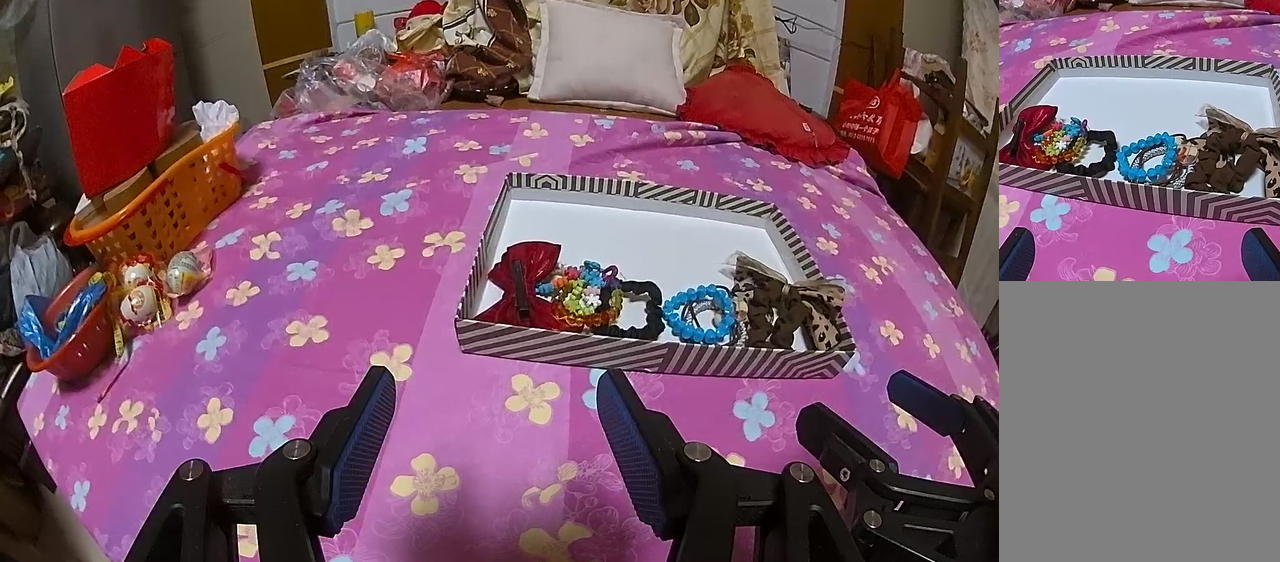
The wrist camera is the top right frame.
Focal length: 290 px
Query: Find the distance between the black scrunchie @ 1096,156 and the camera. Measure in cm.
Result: 30.5 cm
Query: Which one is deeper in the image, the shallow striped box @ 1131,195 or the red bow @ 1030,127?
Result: The red bow
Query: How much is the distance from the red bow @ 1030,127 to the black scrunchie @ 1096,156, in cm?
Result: 8.8 cm
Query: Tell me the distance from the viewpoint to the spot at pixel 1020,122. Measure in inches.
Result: 12.5 in
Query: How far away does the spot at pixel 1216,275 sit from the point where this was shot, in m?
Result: 0.194 m
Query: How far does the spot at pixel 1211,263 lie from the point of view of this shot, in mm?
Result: 202 mm
